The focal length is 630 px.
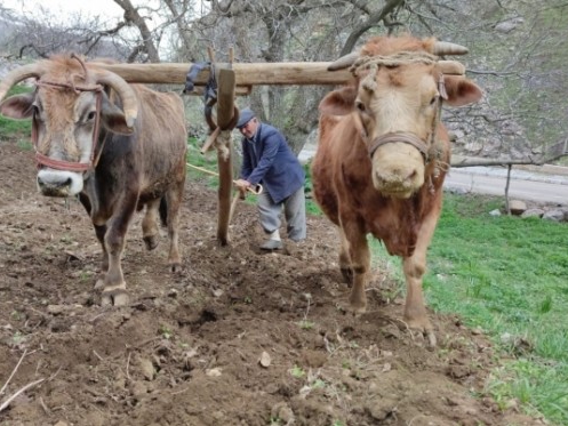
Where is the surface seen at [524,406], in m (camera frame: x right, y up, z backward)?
(1.33, -1.07, -3.53)

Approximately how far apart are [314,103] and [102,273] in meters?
8.22

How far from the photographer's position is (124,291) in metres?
5.18

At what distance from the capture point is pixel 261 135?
25.8 ft

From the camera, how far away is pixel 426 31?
13655mm

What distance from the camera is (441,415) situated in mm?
3287

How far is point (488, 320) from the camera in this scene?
226 inches

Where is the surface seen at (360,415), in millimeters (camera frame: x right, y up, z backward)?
(396, -1048, -3281)

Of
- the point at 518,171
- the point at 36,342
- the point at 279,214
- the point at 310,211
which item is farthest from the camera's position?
the point at 518,171

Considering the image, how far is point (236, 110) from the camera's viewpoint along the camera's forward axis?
17.7 feet

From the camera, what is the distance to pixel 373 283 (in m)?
6.28

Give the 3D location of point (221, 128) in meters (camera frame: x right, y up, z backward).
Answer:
(-0.55, 0.74, -5.49)

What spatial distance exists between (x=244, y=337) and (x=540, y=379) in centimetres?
190

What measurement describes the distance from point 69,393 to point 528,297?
280 inches

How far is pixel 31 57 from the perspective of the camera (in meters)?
20.5

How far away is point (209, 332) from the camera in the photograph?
4.59 metres

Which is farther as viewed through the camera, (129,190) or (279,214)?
(279,214)

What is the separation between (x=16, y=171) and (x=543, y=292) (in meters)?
10.6

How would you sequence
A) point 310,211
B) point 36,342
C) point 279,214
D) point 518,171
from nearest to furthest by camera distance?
1. point 36,342
2. point 279,214
3. point 310,211
4. point 518,171

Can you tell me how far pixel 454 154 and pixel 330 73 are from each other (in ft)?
83.4

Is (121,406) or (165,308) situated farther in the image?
(165,308)

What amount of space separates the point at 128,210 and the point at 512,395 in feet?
11.0
